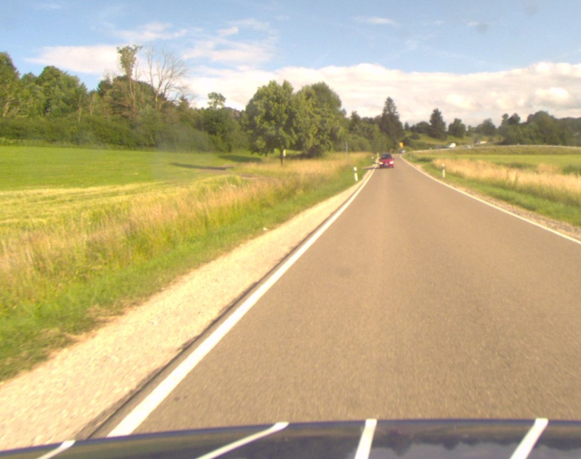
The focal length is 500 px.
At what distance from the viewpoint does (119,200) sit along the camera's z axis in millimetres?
23328

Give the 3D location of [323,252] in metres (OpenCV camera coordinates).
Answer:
(0.69, 0.42, 9.59)

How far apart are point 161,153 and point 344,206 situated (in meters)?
64.6

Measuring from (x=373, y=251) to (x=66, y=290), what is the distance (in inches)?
200

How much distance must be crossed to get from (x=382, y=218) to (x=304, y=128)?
140 feet

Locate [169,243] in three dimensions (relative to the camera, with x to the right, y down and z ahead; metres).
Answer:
(-2.61, 0.27, 12.17)

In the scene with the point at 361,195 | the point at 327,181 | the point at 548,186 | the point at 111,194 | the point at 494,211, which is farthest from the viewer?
the point at 327,181

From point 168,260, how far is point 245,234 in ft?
8.39

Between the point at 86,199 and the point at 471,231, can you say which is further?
the point at 86,199

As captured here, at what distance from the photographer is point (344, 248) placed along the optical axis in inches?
392

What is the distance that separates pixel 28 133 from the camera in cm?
8000

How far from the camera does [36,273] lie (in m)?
9.90

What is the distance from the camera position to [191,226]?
13.9 meters

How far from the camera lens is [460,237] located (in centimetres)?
1037

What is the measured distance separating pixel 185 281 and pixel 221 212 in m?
7.40

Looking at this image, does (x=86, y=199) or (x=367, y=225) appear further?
(x=86, y=199)

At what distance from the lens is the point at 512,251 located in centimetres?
861

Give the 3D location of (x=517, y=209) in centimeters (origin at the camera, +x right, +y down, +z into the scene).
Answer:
(731, -61, 1525)

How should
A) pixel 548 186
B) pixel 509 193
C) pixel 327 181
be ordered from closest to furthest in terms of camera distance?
pixel 548 186 → pixel 509 193 → pixel 327 181

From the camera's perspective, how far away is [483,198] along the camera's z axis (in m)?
19.7

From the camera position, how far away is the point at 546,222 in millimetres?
12087

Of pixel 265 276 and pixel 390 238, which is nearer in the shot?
pixel 265 276

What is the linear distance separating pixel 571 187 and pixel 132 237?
13.7 m
